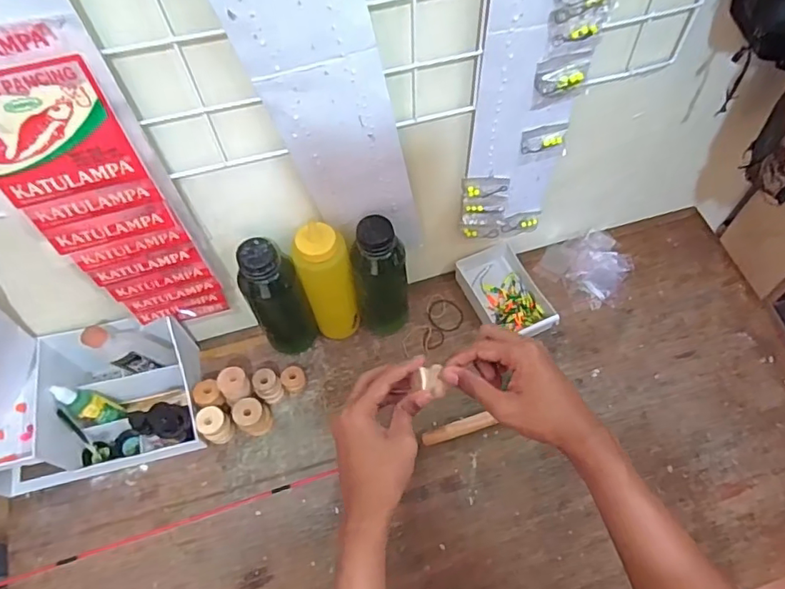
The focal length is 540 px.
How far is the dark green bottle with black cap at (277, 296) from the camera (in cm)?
63.4
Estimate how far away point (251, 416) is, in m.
0.630
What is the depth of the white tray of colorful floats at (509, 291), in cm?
74.1
